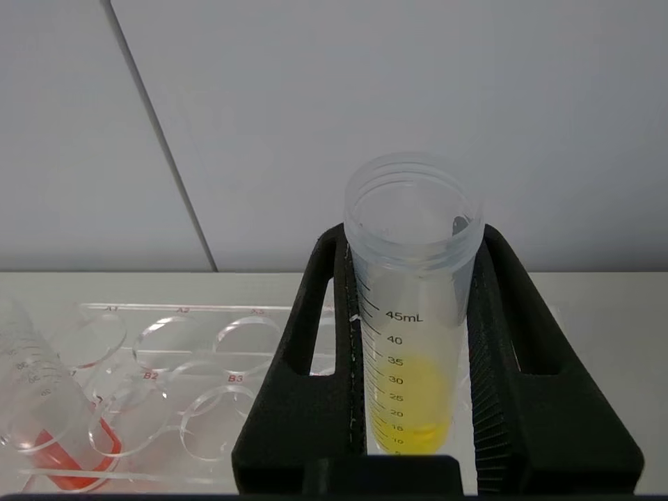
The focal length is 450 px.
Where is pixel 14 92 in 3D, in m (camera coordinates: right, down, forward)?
(-0.191, -0.095, 0.289)

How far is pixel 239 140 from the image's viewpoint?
291mm

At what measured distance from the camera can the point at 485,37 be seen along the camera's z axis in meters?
0.23

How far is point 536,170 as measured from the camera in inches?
10.97

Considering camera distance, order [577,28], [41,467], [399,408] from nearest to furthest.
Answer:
1. [399,408]
2. [41,467]
3. [577,28]

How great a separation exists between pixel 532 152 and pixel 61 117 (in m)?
0.29

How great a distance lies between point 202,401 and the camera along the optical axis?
24.7 cm

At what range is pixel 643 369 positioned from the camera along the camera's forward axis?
24.4 cm

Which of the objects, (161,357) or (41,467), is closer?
(41,467)

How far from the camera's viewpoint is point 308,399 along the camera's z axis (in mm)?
77

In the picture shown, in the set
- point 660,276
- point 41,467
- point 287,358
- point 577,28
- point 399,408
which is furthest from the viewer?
point 660,276

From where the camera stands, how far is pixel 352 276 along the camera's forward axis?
11.3cm

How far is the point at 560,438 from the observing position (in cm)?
6.4

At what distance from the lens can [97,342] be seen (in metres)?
0.27

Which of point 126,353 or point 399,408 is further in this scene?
point 126,353

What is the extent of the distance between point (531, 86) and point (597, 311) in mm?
148

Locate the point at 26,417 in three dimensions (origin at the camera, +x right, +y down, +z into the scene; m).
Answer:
(-0.112, 0.061, 0.174)

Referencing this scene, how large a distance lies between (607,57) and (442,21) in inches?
3.62

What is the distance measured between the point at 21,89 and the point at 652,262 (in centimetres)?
43.4

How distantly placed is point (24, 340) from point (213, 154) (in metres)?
0.16

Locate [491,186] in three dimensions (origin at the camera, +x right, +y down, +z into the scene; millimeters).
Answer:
(103, -42, 290)

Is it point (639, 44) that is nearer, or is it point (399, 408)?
point (399, 408)

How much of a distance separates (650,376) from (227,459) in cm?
23.4
